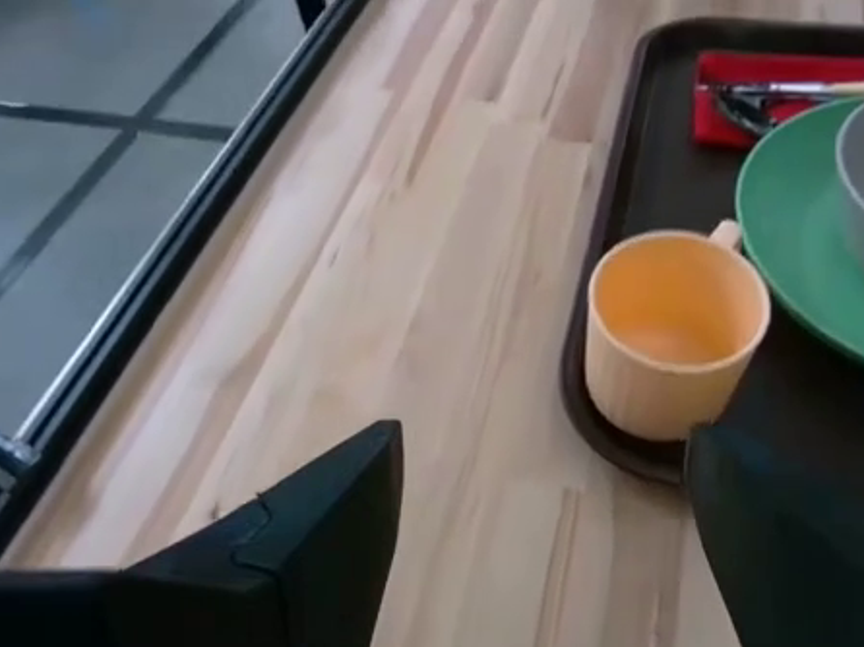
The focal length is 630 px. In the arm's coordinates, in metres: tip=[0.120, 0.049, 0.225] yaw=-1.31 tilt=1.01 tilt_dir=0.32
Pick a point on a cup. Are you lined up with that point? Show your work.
Cup: pixel (677, 289)
Where the gripper would land if it went straight down: below the image
Error right in the image: about 0.074 m
Error up in the image: about 0.187 m
Image right, in the arm's axes = (cos(yaw), sin(yaw)) = (cos(-1.31), sin(-1.31)) = (0.258, -0.966)
Image up, in the arm's axes = (-sin(yaw), cos(yaw)) = (0.966, 0.258)
Move = error right * image right + error up * image up = 0.074 * (0.258, -0.966) + 0.187 * (0.966, 0.258) = (0.200, -0.023) m
Goal = tip + move = (0.120, 0.049) + (0.200, -0.023) = (0.320, 0.026) m
Distance to move = sqrt(0.200^2 + (-0.023)^2) = 0.201 m
Lined up (within 0.02 m)? 0.201 >= 0.02, so no
